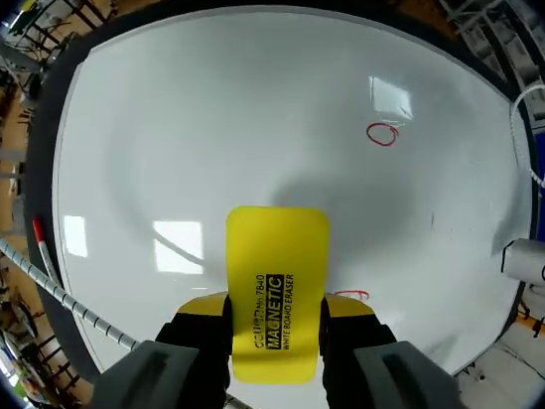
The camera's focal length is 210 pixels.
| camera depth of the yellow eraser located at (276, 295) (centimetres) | 8.7 |
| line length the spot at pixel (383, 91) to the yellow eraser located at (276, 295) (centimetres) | 20.3 |
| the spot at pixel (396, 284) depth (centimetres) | 17.3 |
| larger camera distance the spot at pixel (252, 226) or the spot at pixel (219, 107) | spot at pixel (219, 107) |
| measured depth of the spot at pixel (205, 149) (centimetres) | 16.3 |
